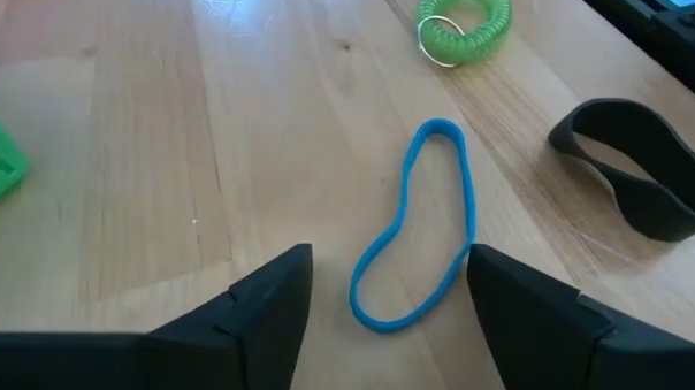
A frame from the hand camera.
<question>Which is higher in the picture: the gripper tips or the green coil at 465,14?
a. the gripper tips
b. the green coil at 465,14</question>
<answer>b</answer>
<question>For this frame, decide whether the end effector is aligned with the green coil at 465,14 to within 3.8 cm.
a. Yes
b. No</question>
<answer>b</answer>
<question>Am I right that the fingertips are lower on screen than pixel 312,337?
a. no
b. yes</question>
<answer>a</answer>
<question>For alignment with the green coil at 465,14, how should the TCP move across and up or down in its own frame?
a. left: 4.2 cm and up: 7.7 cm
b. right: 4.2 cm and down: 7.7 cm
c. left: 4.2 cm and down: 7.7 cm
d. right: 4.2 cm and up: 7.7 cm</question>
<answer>d</answer>
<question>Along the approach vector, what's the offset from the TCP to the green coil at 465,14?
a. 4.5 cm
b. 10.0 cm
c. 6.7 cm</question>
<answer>b</answer>
